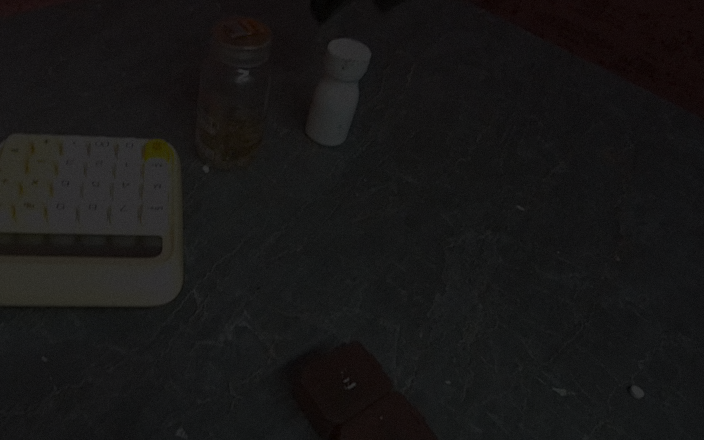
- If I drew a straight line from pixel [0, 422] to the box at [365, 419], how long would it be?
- I'd say 172 millimetres.
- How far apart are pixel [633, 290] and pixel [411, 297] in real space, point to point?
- My estimate is 152 millimetres.
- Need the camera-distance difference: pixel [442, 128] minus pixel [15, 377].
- 249 millimetres, approximately.
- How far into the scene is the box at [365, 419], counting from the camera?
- Depth: 255 millimetres.
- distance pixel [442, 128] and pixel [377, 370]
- It's about 258 millimetres.
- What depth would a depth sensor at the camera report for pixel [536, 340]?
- Roughly 350 millimetres from the viewpoint.
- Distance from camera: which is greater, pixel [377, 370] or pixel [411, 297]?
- I think pixel [411, 297].
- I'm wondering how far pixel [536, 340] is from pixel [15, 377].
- Estimated: 294 millimetres.
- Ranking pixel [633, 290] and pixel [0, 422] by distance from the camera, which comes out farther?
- Pixel [633, 290], it's more distant.
